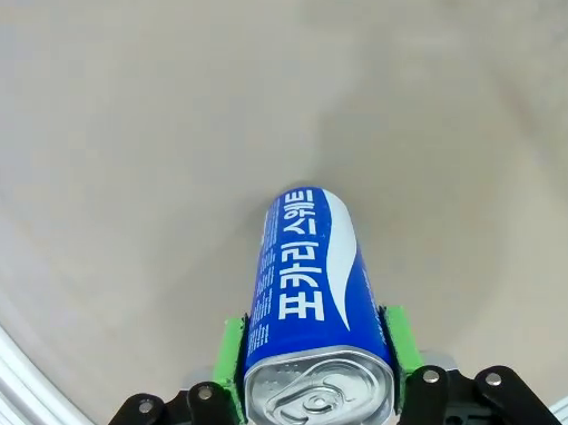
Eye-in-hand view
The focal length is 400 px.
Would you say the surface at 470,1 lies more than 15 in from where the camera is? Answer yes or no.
No
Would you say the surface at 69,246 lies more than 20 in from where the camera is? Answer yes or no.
No
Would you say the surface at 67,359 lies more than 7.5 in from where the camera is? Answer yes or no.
Yes
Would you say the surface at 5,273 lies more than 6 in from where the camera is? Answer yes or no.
Yes
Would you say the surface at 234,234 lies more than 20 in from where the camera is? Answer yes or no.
No
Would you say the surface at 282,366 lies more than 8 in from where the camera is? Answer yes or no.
No
